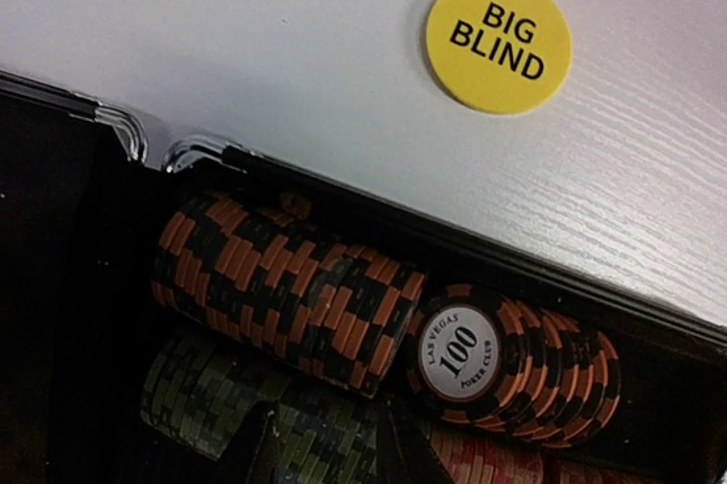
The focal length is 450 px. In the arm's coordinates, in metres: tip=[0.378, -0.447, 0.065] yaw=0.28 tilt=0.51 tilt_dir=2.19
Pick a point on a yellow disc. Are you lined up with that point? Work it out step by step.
Yellow disc: pixel (498, 34)
Going straight down, the gripper lands at: (340, 394)
Gap right in the image ≈ 0.047 m
Gap up in the image ≈ 0.106 m
Image right, in the arm's axes = (cos(yaw), sin(yaw)) = (cos(0.28), sin(0.28)) = (0.961, 0.276)
Image up, in the arm's axes = (-sin(yaw), cos(yaw)) = (-0.276, 0.961)
Move = gap right · image right + gap up · image up = 0.047 · (0.961, 0.276) + 0.106 · (-0.276, 0.961) = (0.016, 0.115) m
Target = tip + move = (0.378, -0.447) + (0.016, 0.115) = (0.394, -0.332) m
Length of the move = √(0.016² + 0.115²) = 0.116 m
Lined up (within 0.02 m)? 0.116 ≥ 0.02, so no
